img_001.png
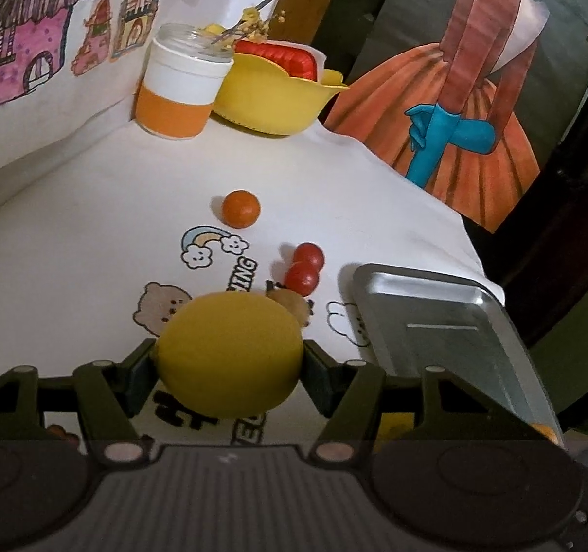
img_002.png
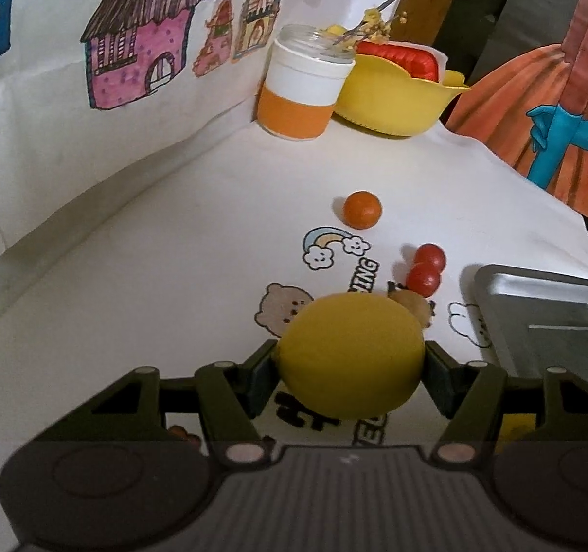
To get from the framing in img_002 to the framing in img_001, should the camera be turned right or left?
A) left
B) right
B
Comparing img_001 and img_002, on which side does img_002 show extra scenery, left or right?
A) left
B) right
A
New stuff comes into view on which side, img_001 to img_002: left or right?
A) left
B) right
A
